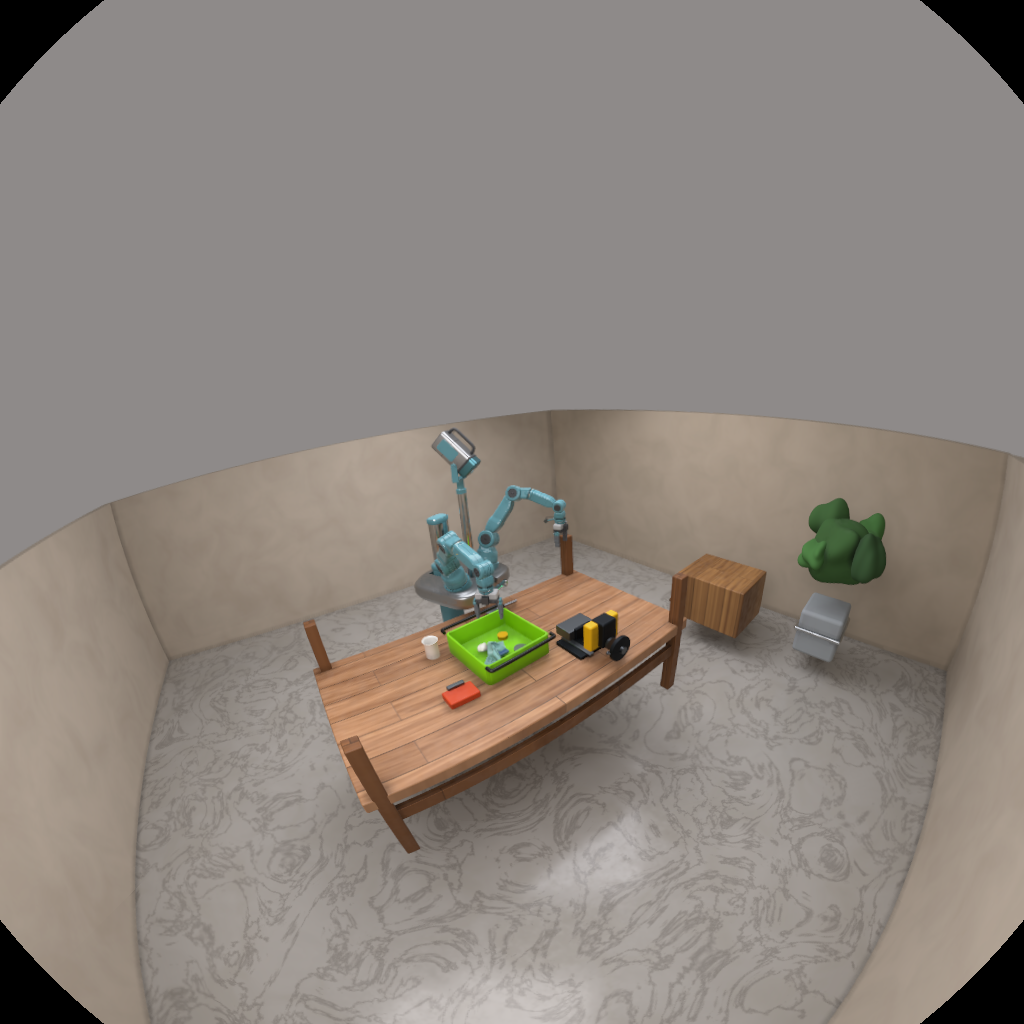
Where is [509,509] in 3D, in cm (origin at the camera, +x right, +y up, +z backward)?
(-1.5, 1.5, -234.9)

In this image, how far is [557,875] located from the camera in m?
1.238

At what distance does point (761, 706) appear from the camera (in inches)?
78.71

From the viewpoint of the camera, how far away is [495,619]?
1945mm

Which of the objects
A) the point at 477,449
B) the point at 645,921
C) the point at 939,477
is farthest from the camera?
the point at 477,449

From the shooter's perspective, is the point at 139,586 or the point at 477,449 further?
the point at 477,449

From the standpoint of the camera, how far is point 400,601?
3.973 m

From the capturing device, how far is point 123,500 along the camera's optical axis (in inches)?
93.38

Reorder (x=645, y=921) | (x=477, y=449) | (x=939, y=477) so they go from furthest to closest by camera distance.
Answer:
(x=477, y=449), (x=939, y=477), (x=645, y=921)

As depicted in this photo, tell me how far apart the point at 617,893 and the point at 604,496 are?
154.73 inches

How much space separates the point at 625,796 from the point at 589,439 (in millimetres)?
3701

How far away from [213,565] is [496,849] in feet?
11.173

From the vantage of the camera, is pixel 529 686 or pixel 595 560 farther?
pixel 595 560

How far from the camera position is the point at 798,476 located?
2.565 meters

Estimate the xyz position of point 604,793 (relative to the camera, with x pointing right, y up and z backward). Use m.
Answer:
(0.487, -1.481, -1.671)

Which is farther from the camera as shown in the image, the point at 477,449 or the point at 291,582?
the point at 477,449

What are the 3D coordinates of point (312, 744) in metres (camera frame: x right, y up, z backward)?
(-1.320, -1.539, -2.065)

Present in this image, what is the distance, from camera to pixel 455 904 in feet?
3.635

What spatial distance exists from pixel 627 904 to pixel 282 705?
263.9 centimetres

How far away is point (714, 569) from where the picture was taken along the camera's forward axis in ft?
9.053

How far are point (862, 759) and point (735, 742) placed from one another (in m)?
0.868

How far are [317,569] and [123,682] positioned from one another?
7.410ft

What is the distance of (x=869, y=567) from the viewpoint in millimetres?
1574
